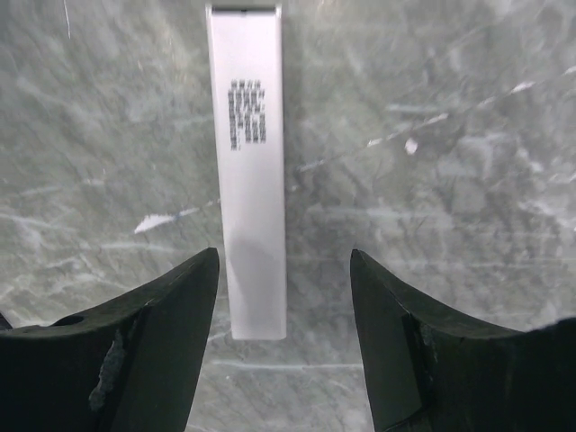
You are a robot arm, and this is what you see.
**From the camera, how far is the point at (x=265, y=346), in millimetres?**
approximately 219 mm

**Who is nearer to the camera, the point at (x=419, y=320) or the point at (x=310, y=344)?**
the point at (x=419, y=320)

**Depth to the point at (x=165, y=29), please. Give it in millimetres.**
approximately 156 mm

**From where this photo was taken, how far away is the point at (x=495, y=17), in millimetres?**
approximately 154 mm

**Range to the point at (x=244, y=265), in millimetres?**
approximately 173 mm

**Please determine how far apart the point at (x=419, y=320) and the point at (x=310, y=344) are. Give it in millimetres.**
approximately 156 mm

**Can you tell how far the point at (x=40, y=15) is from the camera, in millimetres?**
approximately 154 mm

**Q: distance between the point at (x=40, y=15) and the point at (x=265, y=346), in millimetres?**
approximately 204 mm

